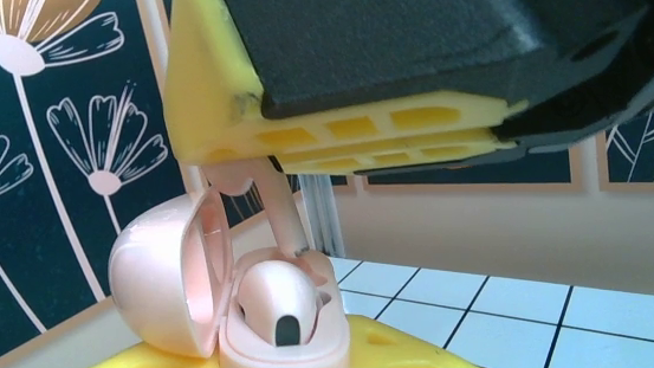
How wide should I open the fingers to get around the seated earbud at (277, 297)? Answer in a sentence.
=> The width across the seated earbud at (277, 297) works out to 1.2 centimetres.
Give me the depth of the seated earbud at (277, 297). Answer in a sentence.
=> The camera is separated from the seated earbud at (277, 297) by 6.8 centimetres.
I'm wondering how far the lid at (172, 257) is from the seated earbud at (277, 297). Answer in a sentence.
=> Taking depth into account, the seated earbud at (277, 297) and the lid at (172, 257) are 1.6 centimetres apart.
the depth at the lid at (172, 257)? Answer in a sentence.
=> Relative to the camera, the lid at (172, 257) sits at a depth of 6.8 centimetres.
